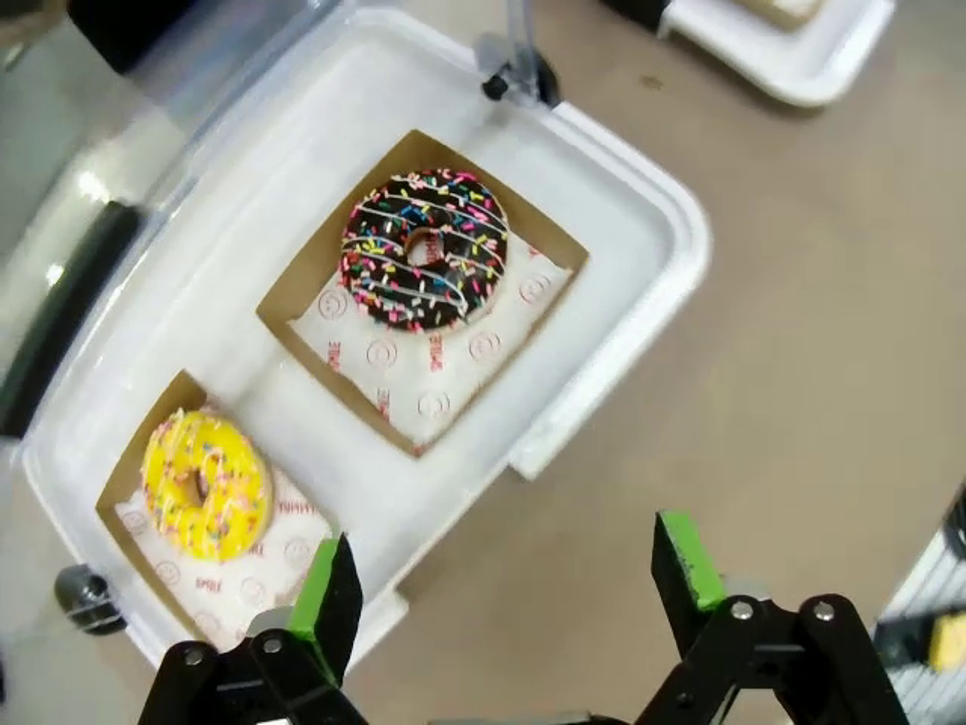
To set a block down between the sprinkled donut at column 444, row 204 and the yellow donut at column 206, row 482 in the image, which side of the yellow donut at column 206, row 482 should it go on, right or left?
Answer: right
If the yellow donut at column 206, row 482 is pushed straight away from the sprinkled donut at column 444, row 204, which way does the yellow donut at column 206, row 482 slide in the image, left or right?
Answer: left
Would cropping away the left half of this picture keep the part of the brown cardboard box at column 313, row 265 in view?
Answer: no
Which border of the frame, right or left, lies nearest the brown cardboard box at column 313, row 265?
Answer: left
